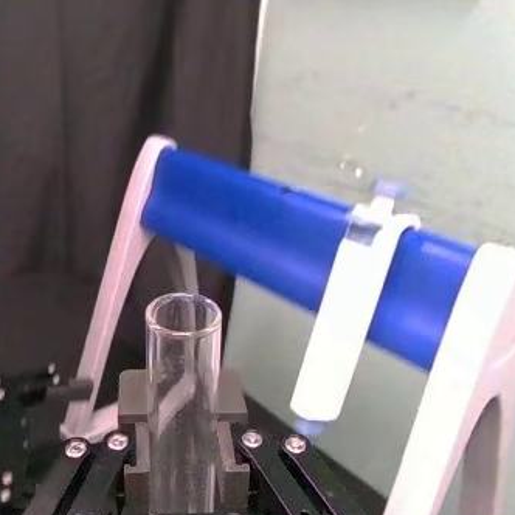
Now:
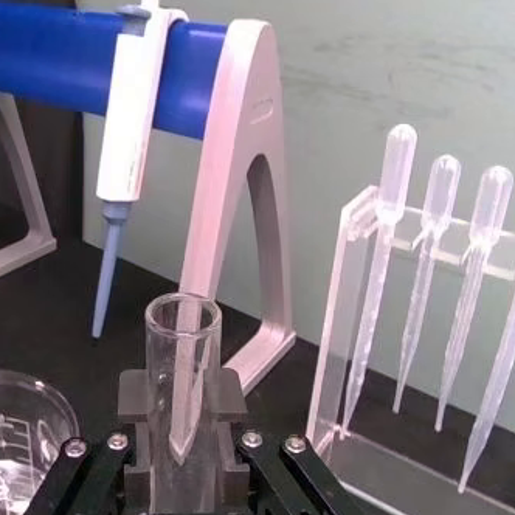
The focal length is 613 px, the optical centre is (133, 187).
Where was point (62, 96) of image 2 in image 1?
[260, 275]
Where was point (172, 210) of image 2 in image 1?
hidden
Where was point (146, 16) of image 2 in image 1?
[377, 228]
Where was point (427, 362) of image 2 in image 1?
out of view
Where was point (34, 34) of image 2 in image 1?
[235, 201]
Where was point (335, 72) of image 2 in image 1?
out of view
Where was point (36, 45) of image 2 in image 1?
[235, 213]
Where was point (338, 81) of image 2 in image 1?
out of view
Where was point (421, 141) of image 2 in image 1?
out of view
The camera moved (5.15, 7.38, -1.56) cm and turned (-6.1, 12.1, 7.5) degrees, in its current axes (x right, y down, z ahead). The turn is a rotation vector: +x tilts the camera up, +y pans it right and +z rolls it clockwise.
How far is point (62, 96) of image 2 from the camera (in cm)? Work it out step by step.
In image 1: (260, 275)
Lens distortion: small
Without the rotation = (260, 275) rotated by (6.1, -12.1, -7.5) degrees = (134, 199)
Disparity in y = 199 - 96 = 103 px
Pixels from centre = 199 - 187 = 12 px
Depth = (focal length · move down - pixels from centre · move ahead) / disparity = (613 · 7.38 - 12 · (-1.56)) / 103 = (4523.94 - (-18.72)) / 103 = 4542.66 / 103 = 44.1 cm
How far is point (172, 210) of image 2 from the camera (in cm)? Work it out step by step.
In image 1: hidden, so can't triangulate
Depth ≈ 98.9 cm
